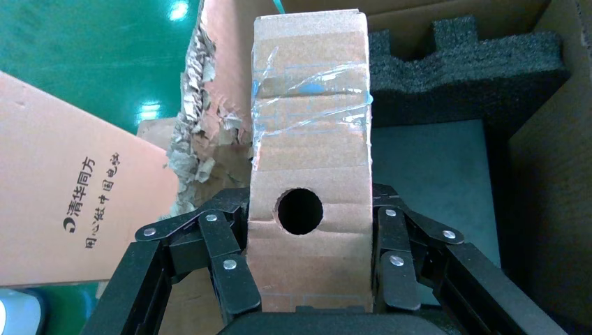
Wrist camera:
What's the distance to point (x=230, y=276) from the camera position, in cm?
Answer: 8.7 cm
